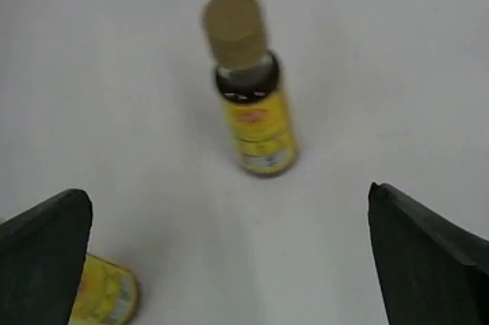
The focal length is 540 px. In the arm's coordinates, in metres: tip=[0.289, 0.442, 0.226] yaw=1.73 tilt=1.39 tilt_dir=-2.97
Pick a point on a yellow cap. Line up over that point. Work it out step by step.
Yellow cap: at (235, 27)
Where the gripper would land: (276, 321)
Error right in the picture ≈ -0.004 m
Error up in the picture ≈ 0.096 m
Picture right, in the arm's axes = (cos(yaw), sin(yaw)) = (cos(1.73), sin(1.73)) = (-0.159, 0.987)
Picture up, in the arm's axes = (-sin(yaw), cos(yaw)) = (-0.987, -0.159)
Move = error right * picture right + error up * picture up = -0.004 * (-0.159, 0.987) + 0.096 * (-0.987, -0.159) = (-0.094, -0.019) m
Goal = tip + move = (0.289, 0.442) + (-0.094, -0.019) = (0.195, 0.423) m
Length of the move = sqrt((-0.094)^2 + (-0.019)^2) = 0.096 m
Lined up to begin with (within 0.02 m)? 0.096 >= 0.02, so no
